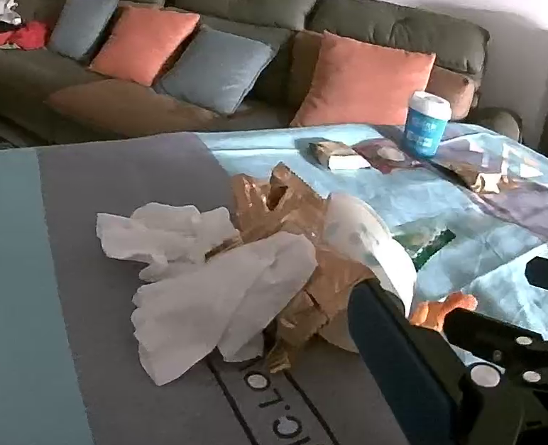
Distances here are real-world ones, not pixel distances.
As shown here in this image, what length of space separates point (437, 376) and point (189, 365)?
0.488 ft

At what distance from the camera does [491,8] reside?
4.733 ft

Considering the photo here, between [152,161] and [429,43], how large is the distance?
1.365 m

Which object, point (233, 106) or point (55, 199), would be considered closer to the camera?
point (55, 199)

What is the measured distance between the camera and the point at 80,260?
254mm

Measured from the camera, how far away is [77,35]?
1903 mm

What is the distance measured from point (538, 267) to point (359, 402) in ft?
0.465

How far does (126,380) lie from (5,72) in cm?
207.2

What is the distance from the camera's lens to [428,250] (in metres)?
0.288

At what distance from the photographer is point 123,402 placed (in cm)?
18.0

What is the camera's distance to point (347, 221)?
25.2 cm

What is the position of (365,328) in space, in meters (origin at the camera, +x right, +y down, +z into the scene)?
(0.024, 0.027, 0.106)

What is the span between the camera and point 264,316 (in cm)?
20.5

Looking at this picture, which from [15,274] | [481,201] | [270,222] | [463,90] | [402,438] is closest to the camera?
[402,438]

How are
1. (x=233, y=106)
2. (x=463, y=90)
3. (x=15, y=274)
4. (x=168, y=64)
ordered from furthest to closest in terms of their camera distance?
(x=168, y=64)
(x=233, y=106)
(x=463, y=90)
(x=15, y=274)

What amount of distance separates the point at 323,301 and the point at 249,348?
1.80 inches

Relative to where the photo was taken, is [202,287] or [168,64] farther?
[168,64]

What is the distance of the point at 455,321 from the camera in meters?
0.187

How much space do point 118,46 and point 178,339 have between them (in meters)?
1.897

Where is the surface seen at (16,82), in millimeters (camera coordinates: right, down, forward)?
(-1144, -620, 1642)

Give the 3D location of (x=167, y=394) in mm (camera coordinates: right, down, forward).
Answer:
(-46, 82, 191)

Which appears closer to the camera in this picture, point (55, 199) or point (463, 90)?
point (55, 199)

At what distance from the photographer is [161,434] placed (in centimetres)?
17.2
